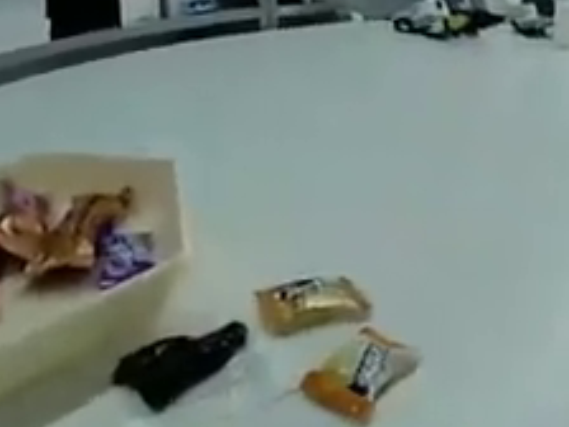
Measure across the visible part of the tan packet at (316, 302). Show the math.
Physical size: about 4.5 cm
Opposite edges: (257, 314), (364, 294)
Size in the image = sqrt((364 - 257)^2 + (314 - 294)^2) = 109 px
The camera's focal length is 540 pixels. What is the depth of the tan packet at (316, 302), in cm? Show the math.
Distance from the camera = focal length * physical size / size in the image = 540 * 4.5 / 109 = 22.3 cm
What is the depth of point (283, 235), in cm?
28.1
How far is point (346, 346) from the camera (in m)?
0.19
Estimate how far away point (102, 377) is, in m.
0.18
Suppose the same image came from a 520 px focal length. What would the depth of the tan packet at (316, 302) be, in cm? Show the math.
Distance from the camera = focal length * physical size / size in the image = 520 * 4.5 / 109 = 21.5 cm
